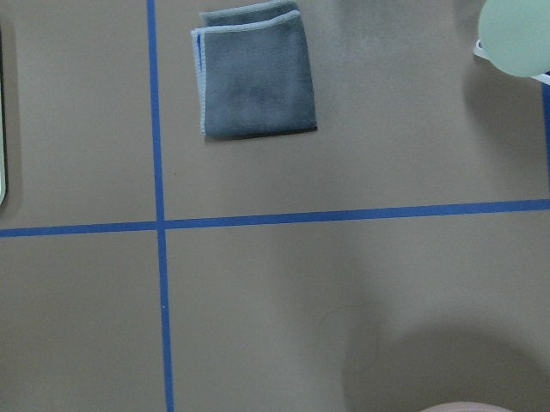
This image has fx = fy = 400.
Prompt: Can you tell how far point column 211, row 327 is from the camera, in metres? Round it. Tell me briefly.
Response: Point column 211, row 327 sits 0.44 metres from the camera.

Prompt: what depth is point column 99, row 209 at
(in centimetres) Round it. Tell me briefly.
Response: The z-distance from the camera to point column 99, row 209 is 47 centimetres.

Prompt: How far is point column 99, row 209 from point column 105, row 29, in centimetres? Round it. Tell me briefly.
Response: Between point column 99, row 209 and point column 105, row 29, the distance is 21 centimetres.

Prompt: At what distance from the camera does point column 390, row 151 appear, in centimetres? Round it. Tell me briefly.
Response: The distance between the lens and point column 390, row 151 is 40 centimetres.

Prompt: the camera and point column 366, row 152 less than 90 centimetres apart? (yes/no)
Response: Yes

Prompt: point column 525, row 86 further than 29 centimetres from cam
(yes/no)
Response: Yes

